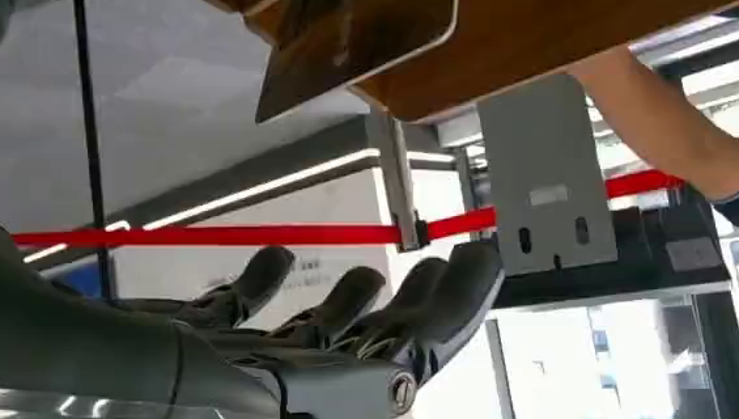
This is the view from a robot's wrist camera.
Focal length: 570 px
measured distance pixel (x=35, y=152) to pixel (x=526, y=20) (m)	3.52
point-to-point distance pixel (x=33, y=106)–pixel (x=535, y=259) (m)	2.34
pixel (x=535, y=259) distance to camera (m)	1.04
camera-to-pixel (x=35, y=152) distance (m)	3.10
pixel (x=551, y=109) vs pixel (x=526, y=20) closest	pixel (x=526, y=20)
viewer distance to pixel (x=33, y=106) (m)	2.44
